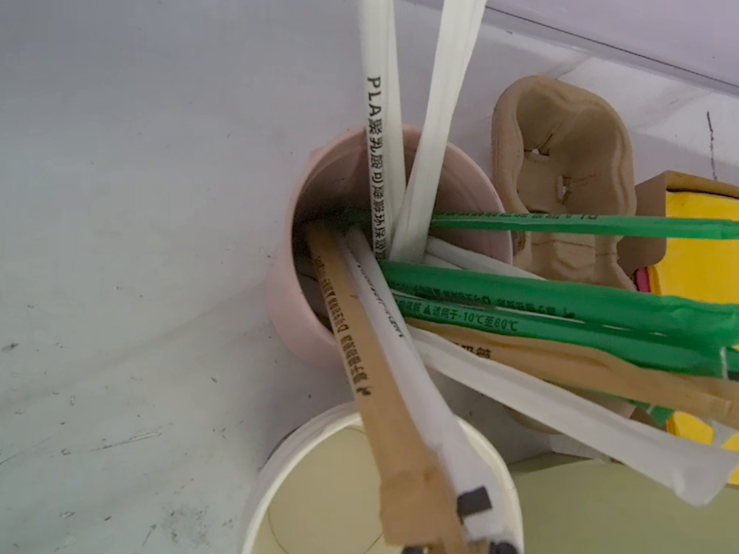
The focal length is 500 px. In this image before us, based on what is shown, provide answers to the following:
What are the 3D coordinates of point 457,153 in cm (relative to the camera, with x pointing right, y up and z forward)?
(3.9, 4.9, 21.1)

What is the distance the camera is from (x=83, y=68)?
0.299m

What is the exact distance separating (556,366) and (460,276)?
5.8 centimetres

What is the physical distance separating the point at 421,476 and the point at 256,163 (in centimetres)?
24.2

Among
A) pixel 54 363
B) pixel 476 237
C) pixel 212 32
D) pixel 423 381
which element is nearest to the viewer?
pixel 423 381

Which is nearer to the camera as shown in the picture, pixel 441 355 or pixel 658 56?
pixel 441 355

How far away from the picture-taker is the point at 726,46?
1.345 feet

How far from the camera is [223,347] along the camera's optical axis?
289mm

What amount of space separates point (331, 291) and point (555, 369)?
92mm

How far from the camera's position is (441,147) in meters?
0.199

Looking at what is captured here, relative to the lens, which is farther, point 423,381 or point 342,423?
point 342,423

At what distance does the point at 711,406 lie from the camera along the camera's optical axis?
0.108 meters

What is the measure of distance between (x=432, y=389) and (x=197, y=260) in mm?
197

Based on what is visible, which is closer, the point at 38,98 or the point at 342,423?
the point at 342,423

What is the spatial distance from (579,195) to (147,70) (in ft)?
0.907

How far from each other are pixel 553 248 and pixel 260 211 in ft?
0.572

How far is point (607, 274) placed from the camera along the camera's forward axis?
0.299 m

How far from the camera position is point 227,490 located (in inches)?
10.87

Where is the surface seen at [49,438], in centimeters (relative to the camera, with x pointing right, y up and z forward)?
(-14.4, -7.1, 26.4)

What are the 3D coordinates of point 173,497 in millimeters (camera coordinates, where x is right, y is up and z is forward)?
(-94, -104, 271)

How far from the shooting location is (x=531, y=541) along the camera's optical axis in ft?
0.596

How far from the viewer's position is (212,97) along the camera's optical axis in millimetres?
313

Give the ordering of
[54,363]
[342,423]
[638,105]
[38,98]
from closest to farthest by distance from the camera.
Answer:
[342,423] < [54,363] < [38,98] < [638,105]
